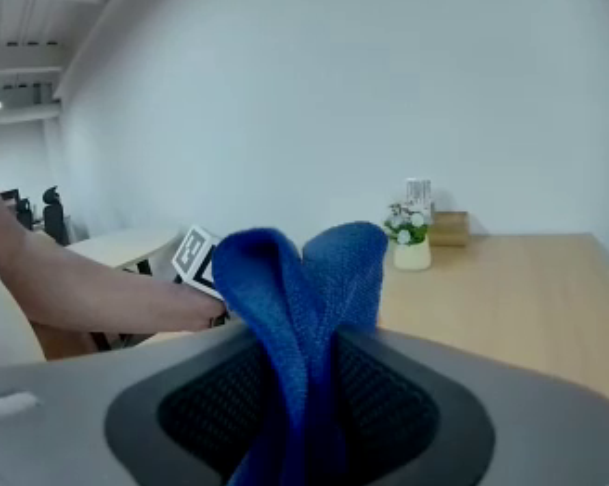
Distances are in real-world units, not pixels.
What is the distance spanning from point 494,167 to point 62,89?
4888 millimetres

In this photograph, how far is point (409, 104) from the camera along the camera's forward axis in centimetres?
83.8

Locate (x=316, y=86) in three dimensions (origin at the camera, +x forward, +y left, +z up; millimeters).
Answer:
(987, -49, 614)

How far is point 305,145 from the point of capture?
112.2cm

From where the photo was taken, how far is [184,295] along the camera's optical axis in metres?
0.35

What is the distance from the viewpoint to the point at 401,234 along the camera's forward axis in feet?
2.30

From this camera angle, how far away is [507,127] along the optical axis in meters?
0.70

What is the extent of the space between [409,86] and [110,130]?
261.7 centimetres

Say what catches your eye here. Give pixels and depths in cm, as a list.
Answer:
- bunched blue cloth (298, 349): 9.6 cm

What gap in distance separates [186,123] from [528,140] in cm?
166.9

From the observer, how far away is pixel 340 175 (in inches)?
42.75

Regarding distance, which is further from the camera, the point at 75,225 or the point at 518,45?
the point at 75,225

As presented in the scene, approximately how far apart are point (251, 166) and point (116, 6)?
195.8 cm

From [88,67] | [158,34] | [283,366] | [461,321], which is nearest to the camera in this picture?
[283,366]

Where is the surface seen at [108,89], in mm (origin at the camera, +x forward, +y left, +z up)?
(1973, 1798, 1309)

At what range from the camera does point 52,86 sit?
2.99 metres

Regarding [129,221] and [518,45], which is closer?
[518,45]

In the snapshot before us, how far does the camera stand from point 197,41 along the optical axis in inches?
48.11
